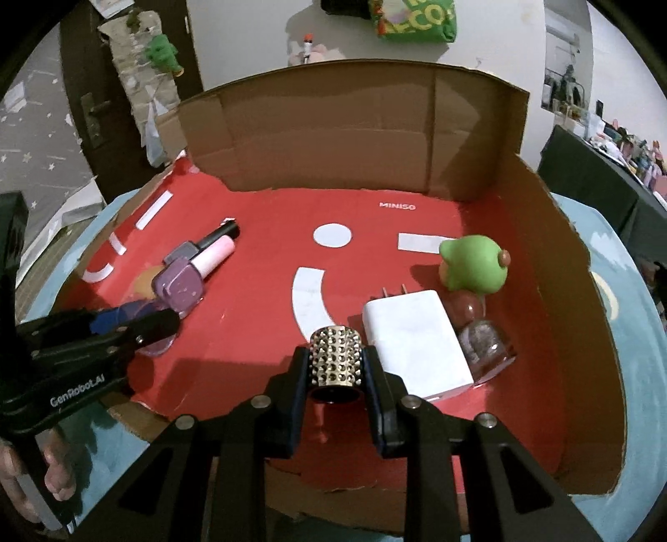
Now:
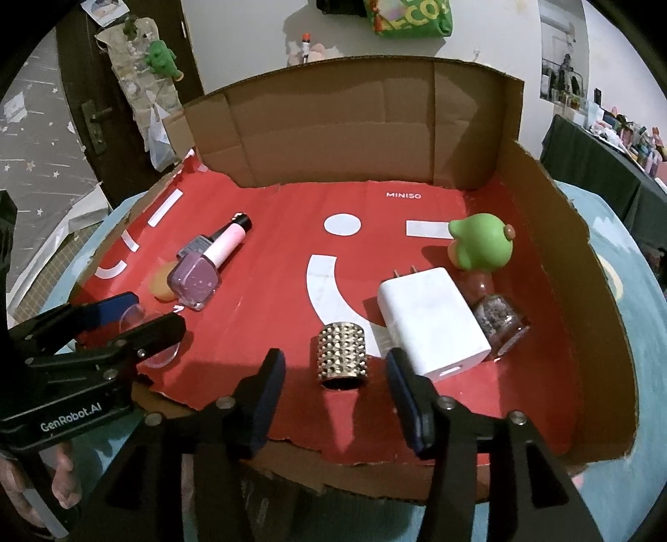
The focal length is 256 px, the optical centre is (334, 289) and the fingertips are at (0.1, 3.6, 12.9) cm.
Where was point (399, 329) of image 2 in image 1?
[381, 352]
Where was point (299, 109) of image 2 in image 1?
[295, 113]
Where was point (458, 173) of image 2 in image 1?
[455, 184]
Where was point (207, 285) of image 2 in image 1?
[192, 294]
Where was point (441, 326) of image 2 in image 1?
[424, 351]
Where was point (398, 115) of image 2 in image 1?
[396, 123]
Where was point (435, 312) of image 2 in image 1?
[419, 337]
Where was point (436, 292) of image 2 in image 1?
[422, 317]
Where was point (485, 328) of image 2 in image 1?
[468, 355]
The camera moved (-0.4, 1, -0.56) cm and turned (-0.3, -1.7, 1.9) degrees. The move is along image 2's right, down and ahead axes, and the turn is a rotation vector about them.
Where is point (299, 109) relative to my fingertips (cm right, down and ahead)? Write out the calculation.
In image 1: (295, 113)
Lens distortion: too large to triangulate
Estimated depth: about 20.8 cm
Right of the camera: about -3.4 cm
Down from the camera: about -17.9 cm
From the fingertips = (right, down, depth) - fingertips = (-3.4, -17.9, 20.8) - (0.1, 3.6, 12.9) = (-3.5, -21.5, 7.9) cm
Between the fingers? no
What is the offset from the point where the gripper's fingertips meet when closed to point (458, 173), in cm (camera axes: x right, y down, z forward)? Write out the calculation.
In image 1: (455, 184)
Lens distortion: too large to triangulate
Estimated depth: about 22.0 cm
Right of the camera: about 12.7 cm
Down from the camera: about -11.9 cm
From the fingertips = (right, down, depth) - fingertips = (12.7, -11.9, 22.0) - (0.1, 3.6, 12.9) = (12.6, -15.5, 9.1) cm
Between the fingers? no
